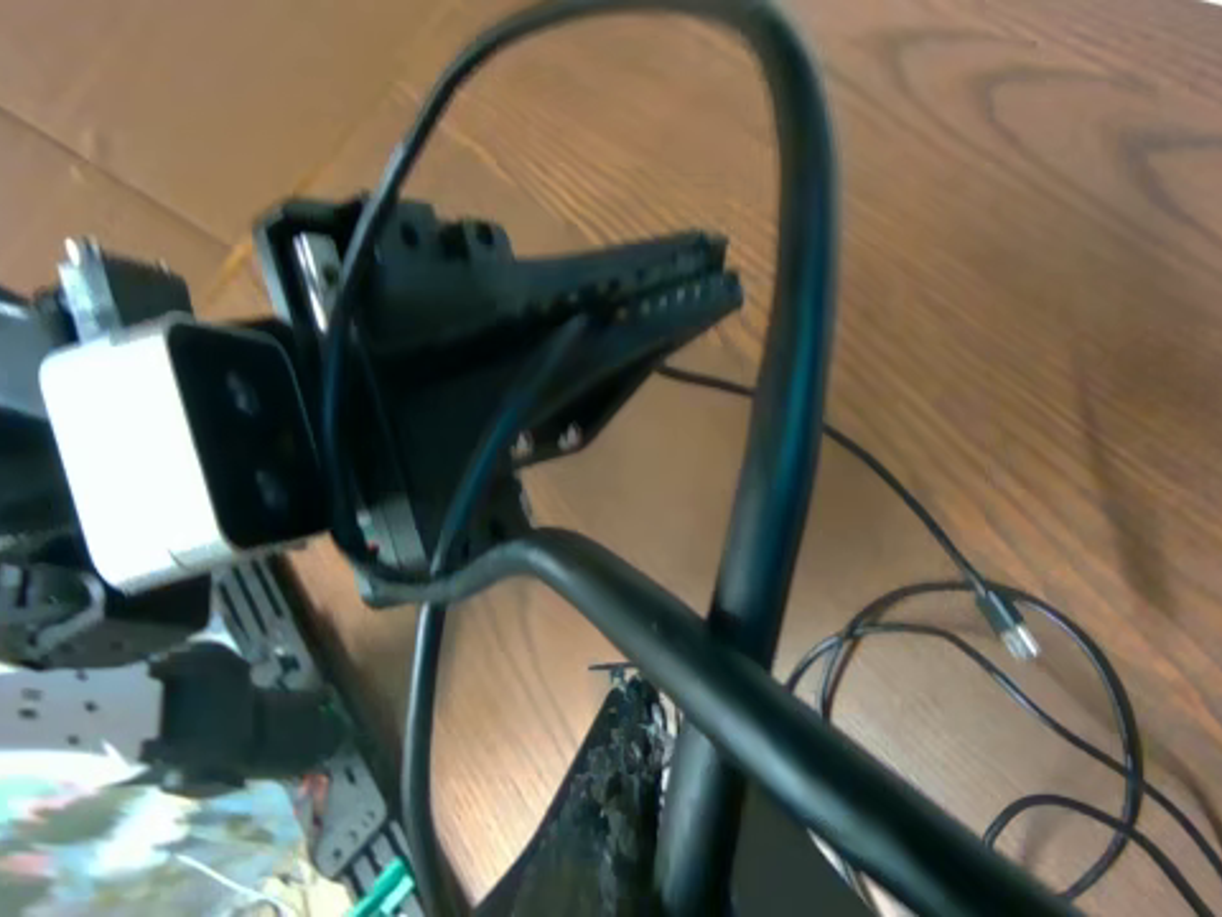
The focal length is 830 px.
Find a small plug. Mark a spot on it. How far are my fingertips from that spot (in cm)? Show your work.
Where the fingertips would meet: at (649, 758), depth ≈ 9.5 cm
Small plug: at (996, 607), depth ≈ 44.4 cm
Ahead = object depth - fingertip depth = 44.4 - 9.5 = 34.9 cm
Right of the fingertips ≈ 18.7 cm
Down from the fingertips ≈ 4.8 cm
Total distance = √(ahead² + right² + down²) = √(34.9² + 18.7² + 4.8²) = 39.9 cm
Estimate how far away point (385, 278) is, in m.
0.180
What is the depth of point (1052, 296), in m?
0.488
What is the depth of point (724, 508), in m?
0.543
